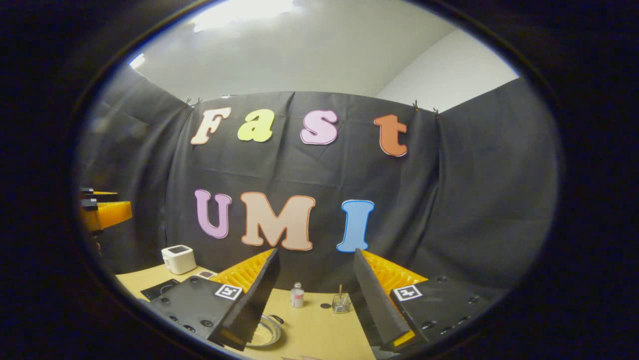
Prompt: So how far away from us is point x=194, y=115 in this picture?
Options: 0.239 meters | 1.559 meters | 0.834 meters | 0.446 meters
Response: 0.834 meters

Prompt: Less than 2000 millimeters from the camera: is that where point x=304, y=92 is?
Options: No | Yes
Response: Yes

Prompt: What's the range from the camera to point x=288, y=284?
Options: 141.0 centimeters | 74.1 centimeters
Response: 74.1 centimeters

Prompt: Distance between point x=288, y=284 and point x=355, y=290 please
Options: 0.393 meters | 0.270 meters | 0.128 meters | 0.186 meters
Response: 0.393 meters

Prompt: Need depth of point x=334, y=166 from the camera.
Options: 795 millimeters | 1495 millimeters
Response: 795 millimeters

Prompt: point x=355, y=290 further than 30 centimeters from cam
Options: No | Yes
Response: Yes

